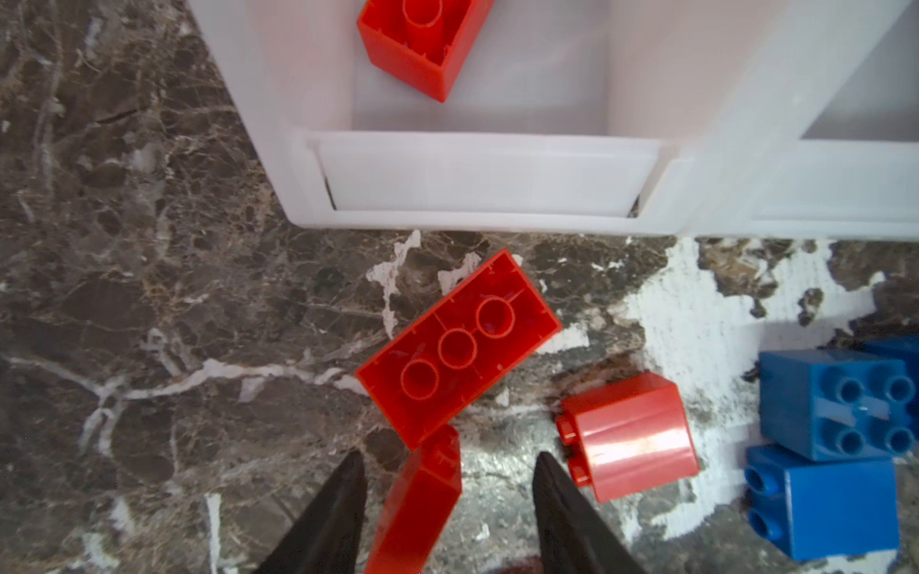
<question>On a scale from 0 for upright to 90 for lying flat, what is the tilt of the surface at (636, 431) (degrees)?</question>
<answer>89</answer>
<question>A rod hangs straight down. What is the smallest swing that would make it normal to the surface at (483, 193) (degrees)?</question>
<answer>39</answer>
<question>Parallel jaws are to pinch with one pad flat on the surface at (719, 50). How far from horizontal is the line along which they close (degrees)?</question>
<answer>0</answer>
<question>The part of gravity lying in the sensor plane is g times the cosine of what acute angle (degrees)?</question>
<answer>88</answer>
